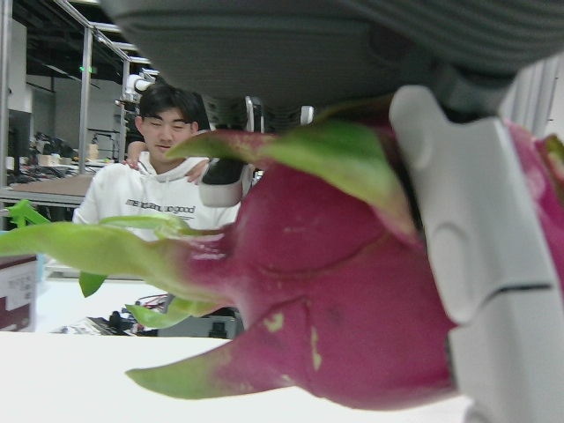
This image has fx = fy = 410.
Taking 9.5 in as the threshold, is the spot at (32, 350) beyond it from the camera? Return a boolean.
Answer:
True
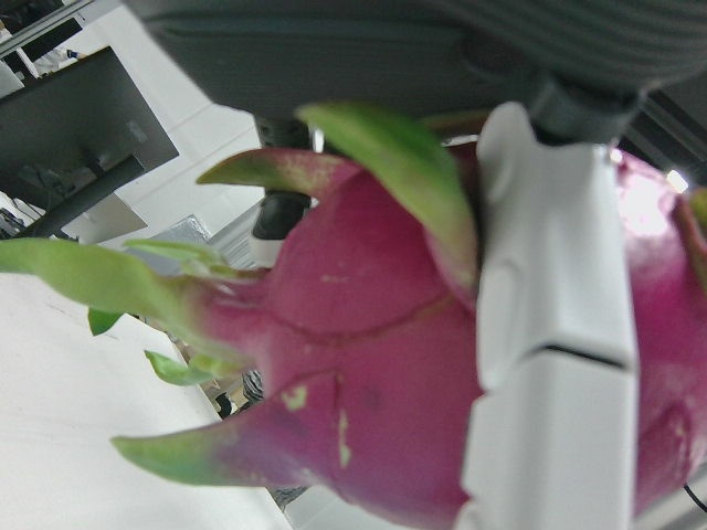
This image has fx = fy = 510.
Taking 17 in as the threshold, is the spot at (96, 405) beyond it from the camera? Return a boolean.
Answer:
True
